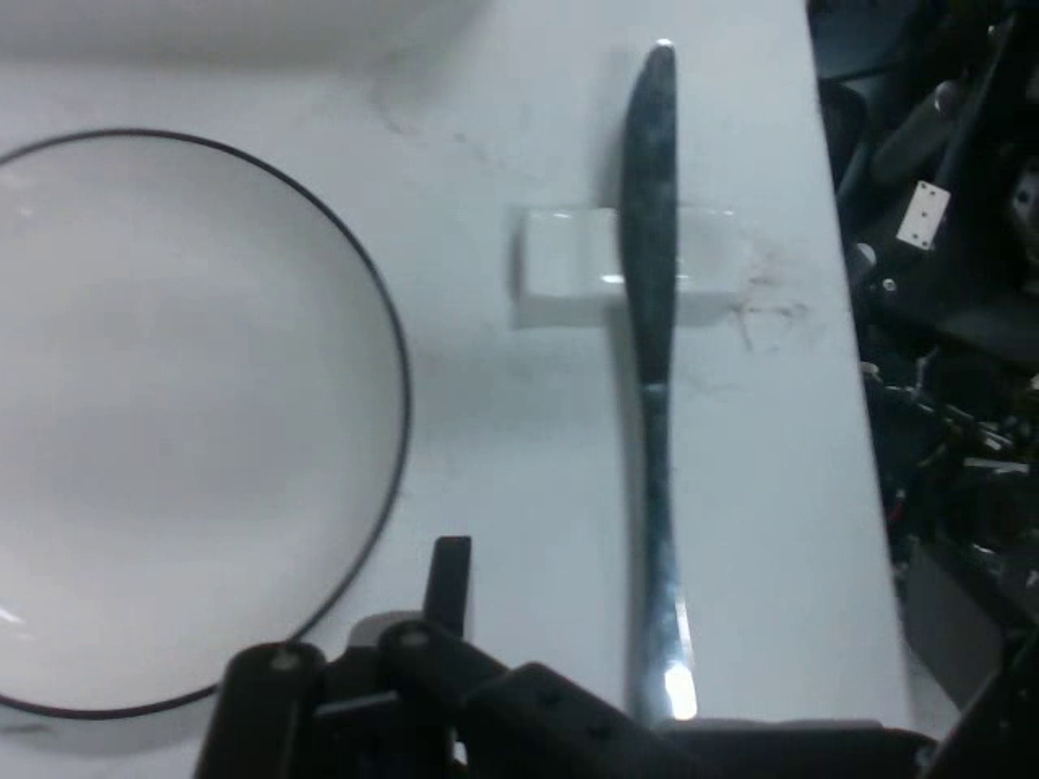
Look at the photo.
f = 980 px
Prompt: wondering how long the blade is
Response: 113 mm

Prompt: gripper aperture needed for the blade?
Response: 18 mm

Prompt: depth from camera for the knife
Response: 304 mm

